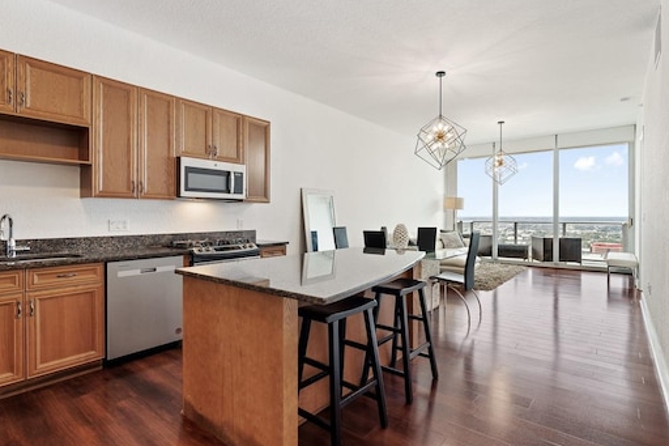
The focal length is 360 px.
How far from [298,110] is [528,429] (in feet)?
14.8

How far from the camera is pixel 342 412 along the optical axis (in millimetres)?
2216

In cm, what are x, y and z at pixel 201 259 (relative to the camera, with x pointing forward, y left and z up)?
(348, 123, -34)

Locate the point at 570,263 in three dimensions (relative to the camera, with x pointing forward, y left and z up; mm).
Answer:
(7238, -4951, -844)

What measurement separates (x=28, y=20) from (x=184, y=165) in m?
1.52

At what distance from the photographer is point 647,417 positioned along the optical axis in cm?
202

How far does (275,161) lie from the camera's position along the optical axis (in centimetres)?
482

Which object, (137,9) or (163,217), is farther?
(163,217)

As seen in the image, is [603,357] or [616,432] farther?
[603,357]

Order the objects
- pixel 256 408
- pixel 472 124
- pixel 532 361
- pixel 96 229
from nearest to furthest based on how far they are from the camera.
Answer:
pixel 256 408 → pixel 532 361 → pixel 96 229 → pixel 472 124

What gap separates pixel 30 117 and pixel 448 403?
11.6ft

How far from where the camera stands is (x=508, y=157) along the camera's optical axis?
7919mm

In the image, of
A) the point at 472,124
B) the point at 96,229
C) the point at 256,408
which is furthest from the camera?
the point at 472,124

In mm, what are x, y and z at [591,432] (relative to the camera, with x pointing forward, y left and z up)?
(1906, -1409, -1143)

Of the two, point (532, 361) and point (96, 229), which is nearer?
point (532, 361)

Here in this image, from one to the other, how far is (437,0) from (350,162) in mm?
3520

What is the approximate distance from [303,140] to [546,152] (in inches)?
224

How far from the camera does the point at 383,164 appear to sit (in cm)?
695

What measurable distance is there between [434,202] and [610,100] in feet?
13.9

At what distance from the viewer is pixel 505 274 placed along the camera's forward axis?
6513mm

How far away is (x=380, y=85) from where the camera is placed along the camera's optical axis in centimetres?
466

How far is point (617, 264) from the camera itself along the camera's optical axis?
5162 mm

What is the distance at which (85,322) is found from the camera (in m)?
2.86
